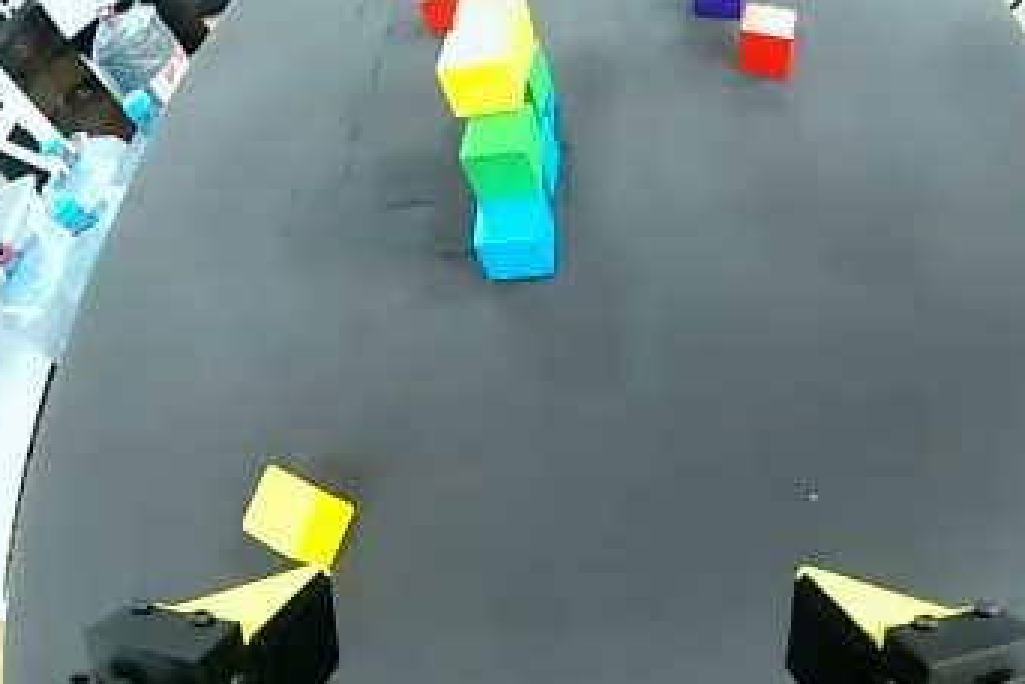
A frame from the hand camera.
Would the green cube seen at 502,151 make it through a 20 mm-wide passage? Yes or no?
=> no
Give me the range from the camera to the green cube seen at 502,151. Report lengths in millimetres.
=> about 253 mm
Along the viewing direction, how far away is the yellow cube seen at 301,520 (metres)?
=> about 0.228 m
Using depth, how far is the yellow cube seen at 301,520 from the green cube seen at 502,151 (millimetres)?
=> about 170 mm
